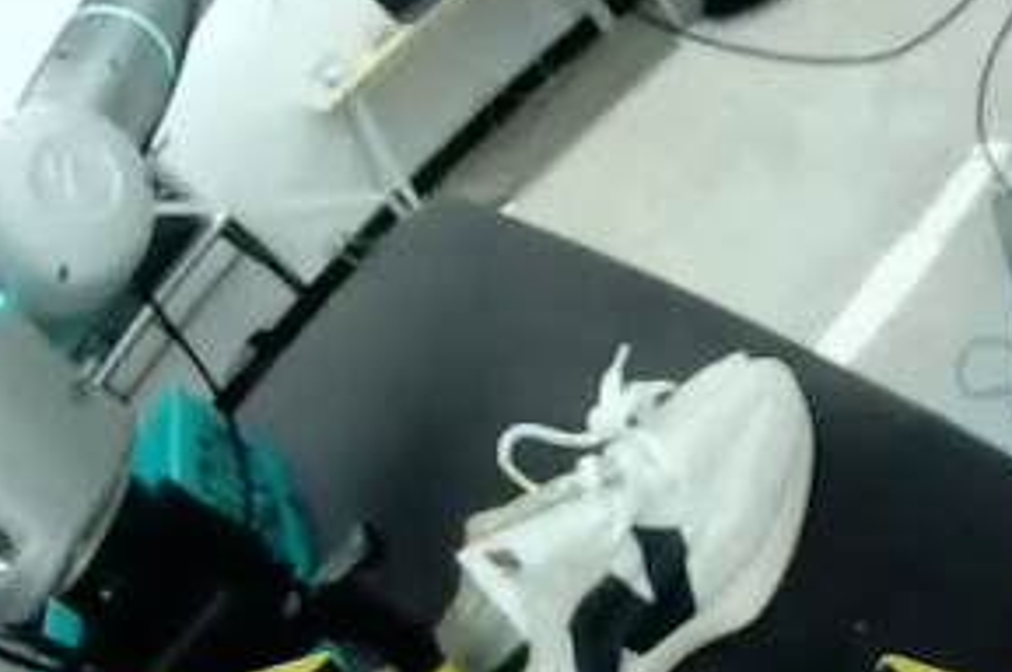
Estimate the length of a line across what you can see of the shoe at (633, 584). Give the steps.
Actual size ≈ 13.6 cm
Endpoints: (494, 507), (728, 636)
Apparent size = √((728 - 494)² + (636 - 507)²) = 267 px
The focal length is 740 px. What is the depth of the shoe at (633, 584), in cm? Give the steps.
Depth = focal length · actual size / apparent size = 740 · 13.6 / 267 = 37.7 cm
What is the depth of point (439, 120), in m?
3.223
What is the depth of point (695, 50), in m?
2.707
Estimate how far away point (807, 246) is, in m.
1.686
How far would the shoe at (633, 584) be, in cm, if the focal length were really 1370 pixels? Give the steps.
Depth = focal length · actual size / apparent size = 1370 · 13.6 / 267 = 69.8 cm
